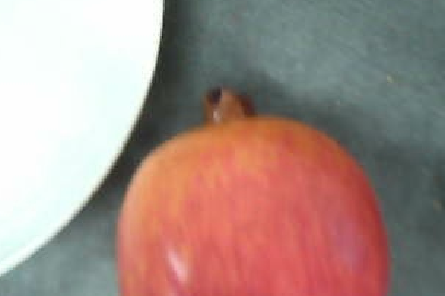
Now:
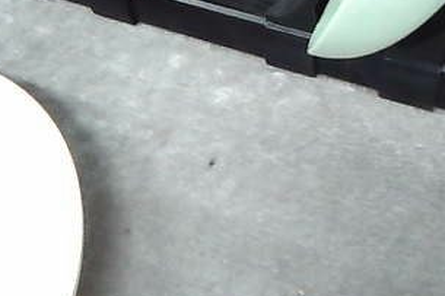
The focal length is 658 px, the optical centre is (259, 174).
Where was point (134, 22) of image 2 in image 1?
out of view
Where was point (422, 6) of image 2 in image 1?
out of view
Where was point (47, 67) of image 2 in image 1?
out of view
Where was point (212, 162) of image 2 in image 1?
out of view
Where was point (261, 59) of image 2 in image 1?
out of view
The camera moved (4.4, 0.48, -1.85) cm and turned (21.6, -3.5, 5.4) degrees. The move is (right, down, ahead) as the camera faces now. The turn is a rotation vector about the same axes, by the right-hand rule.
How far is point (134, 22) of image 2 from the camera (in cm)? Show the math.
Match in image 1: out of view, so can't triangulate
Depth by eye ≈ 31.0 cm
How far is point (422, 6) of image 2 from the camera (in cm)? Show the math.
Match in image 1: out of view, so can't triangulate
Depth by eye ≈ 17.4 cm
